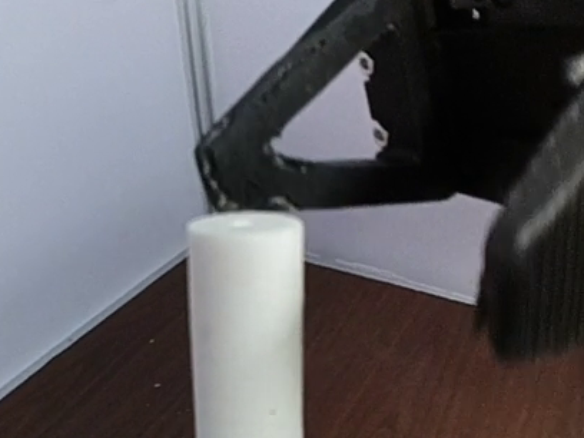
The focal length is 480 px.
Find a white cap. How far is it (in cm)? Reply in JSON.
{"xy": [246, 261], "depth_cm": 5.4}
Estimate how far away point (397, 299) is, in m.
0.665
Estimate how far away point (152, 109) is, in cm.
72.9
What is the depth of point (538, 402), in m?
0.467
